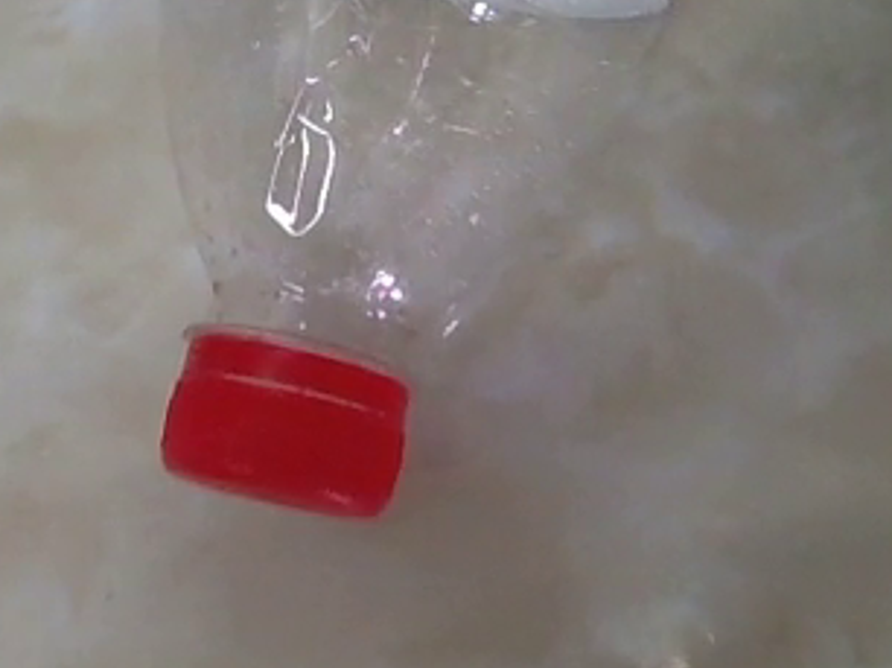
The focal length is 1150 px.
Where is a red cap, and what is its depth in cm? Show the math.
Position in the image: (287, 424)
Edges: (173, 395), (402, 452)
Span in pixels = √((402 - 173)² + (452 - 395)²) = 236 px
True span ≈ 3.2 cm
Depth = focal length × true span / span in pixels = 1150 × 3.2 / 236 = 15.6 cm
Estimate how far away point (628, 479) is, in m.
0.178
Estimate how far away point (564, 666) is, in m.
0.174
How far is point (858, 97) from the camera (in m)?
0.183
